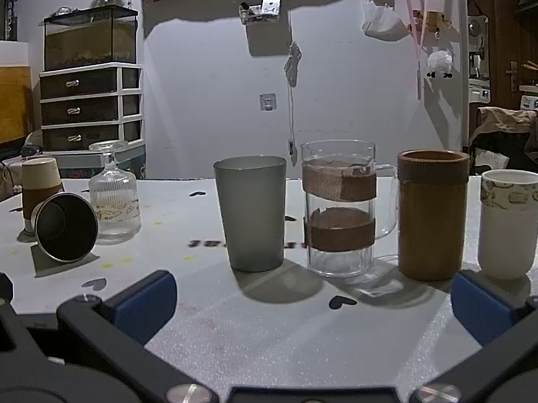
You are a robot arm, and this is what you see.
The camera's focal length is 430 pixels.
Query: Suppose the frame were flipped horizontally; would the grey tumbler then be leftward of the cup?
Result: no
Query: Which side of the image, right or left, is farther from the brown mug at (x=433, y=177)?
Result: left
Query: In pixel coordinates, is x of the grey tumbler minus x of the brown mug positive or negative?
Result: negative
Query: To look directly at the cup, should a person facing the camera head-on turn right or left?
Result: left
